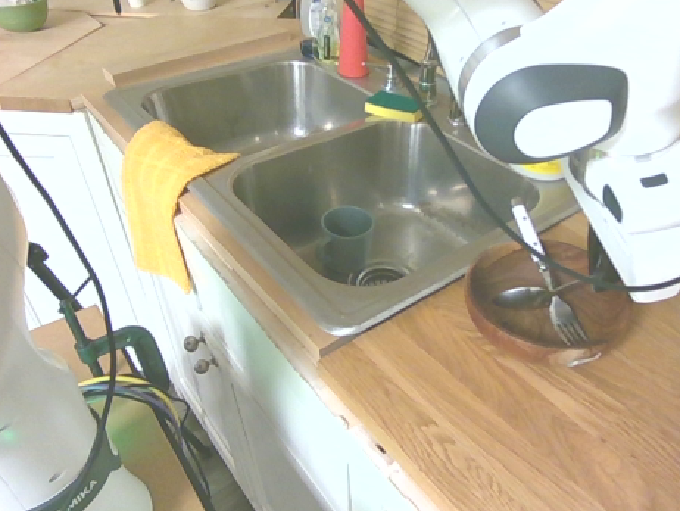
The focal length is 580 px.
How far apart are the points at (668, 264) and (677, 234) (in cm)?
2.5
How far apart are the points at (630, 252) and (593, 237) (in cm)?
12.8
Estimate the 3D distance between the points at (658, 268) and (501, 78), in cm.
20.3
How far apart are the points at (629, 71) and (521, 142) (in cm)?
8.6
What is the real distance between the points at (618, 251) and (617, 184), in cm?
7.5
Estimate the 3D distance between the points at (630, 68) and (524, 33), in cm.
7.7
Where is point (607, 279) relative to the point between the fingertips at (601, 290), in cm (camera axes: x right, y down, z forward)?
-0.8, -1.6, -3.9
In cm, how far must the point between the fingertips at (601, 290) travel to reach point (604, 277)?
4.7
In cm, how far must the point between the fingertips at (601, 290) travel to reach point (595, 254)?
6.1
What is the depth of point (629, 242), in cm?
45.7
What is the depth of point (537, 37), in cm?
39.9
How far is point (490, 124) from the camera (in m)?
0.410
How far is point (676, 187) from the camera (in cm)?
44.7
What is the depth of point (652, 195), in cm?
44.6
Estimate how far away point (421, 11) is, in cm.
47.2
